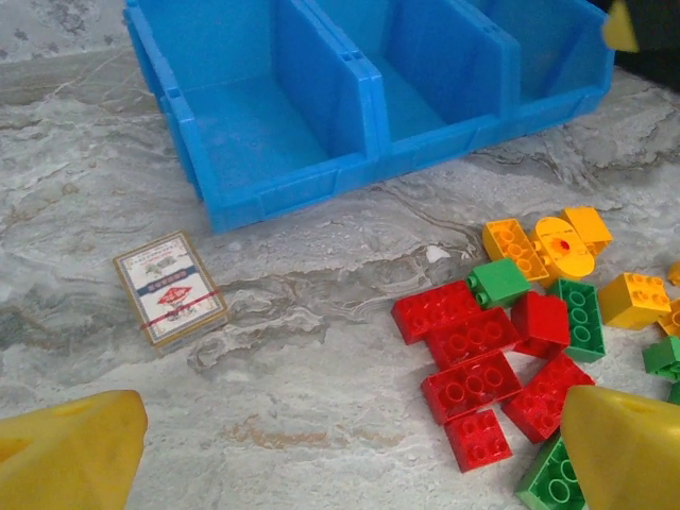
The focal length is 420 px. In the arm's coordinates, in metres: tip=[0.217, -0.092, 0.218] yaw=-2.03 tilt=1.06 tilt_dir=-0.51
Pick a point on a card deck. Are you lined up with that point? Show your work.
Card deck: pixel (170, 289)
Spot straight below the gripper: (318, 499)
Gap right in the image ≈ -0.118 m
Gap up in the image ≈ 0.135 m
Image right, in the arm's axes = (cos(yaw), sin(yaw)) = (cos(-2.03), sin(-2.03)) = (-0.443, -0.896)
Image up, in the arm's axes = (-sin(yaw), cos(yaw)) = (0.896, -0.443)
Move = gap right · image right + gap up · image up = -0.118 · (-0.443, -0.896) + 0.135 · (0.896, -0.443) = (0.173, 0.046) m
Goal = tip + move = (0.217, -0.092) + (0.173, 0.046) = (0.390, -0.046) m
Length of the move = √(0.173² + 0.046²) = 0.179 m
Lined up (within 0.02 m)? 0.179 ≥ 0.02, so no
